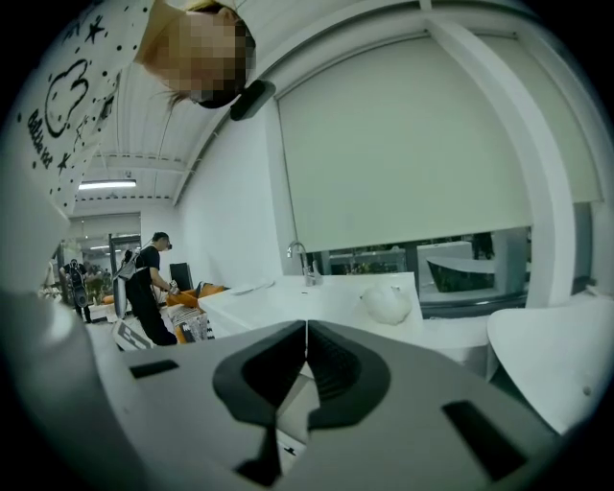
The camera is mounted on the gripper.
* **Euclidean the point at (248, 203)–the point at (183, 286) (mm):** 2547
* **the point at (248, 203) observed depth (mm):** 1122
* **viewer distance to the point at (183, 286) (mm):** 2272
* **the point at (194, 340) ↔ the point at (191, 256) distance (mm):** 2172
